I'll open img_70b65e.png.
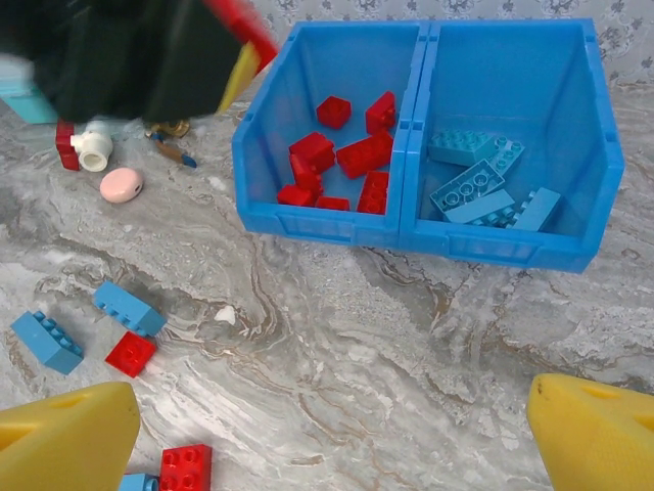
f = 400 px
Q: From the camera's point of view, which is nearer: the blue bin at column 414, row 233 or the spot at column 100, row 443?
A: The spot at column 100, row 443 is closest.
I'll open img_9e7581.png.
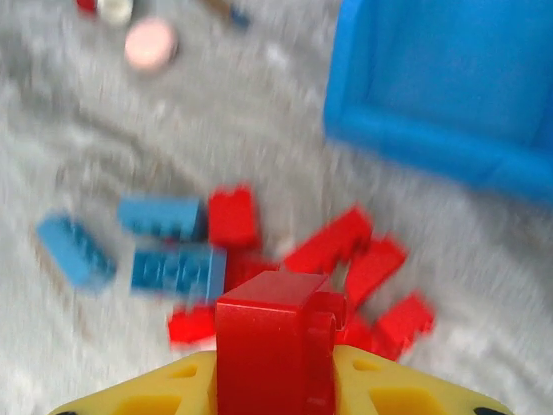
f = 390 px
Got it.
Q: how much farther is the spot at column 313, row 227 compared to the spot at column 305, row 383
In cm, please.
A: The spot at column 313, row 227 is 21.1 cm farther back.
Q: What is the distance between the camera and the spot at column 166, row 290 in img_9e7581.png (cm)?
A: I'd say 25.6 cm.
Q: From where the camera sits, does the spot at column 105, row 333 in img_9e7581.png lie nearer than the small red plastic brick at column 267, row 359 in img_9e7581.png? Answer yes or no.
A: no
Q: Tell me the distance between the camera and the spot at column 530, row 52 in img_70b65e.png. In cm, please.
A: 40.9 cm or so.
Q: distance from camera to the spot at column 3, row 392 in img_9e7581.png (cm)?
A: Around 28.8 cm.
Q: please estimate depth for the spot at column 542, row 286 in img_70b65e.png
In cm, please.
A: The camera is 35.3 cm from the spot at column 542, row 286 in img_70b65e.png.
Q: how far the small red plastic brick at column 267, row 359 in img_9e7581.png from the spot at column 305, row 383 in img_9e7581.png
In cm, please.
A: About 1.0 cm.
